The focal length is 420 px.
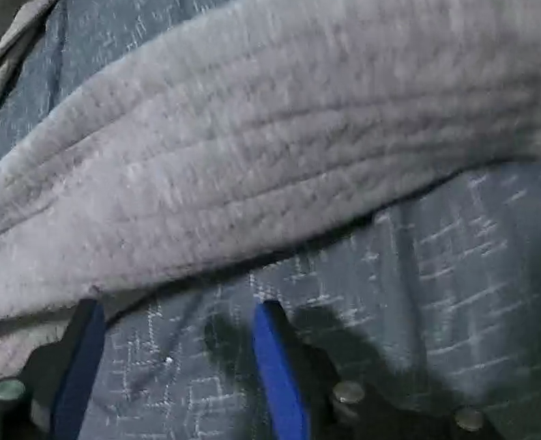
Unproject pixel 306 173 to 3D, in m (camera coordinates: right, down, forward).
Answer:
(0.010, -0.013, 0.119)

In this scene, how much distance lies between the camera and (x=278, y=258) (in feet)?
0.46

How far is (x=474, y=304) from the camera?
10.6cm

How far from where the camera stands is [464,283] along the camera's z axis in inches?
4.30

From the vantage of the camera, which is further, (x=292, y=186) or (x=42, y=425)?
(x=292, y=186)

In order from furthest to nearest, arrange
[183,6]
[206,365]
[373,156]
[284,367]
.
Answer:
[183,6] → [206,365] → [373,156] → [284,367]

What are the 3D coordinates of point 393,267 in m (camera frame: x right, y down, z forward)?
(0.037, 0.014, 0.121)

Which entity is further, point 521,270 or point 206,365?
point 206,365

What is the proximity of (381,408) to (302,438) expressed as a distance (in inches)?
0.67

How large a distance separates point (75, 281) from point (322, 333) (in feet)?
0.29

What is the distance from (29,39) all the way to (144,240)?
0.27m

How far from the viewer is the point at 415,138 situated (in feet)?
0.36

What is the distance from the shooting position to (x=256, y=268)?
0.468 feet

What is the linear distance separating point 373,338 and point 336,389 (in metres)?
0.04

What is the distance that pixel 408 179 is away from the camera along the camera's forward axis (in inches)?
4.73

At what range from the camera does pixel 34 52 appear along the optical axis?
0.28 metres

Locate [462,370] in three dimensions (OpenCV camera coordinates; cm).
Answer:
(5.4, 4.0, 10.1)

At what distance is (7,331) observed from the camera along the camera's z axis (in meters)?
0.16

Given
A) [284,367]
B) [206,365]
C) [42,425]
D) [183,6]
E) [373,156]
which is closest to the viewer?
[42,425]

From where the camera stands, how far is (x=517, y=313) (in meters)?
0.10

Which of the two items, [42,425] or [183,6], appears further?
[183,6]

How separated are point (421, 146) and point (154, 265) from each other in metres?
0.09

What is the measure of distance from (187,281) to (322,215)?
5.9 centimetres
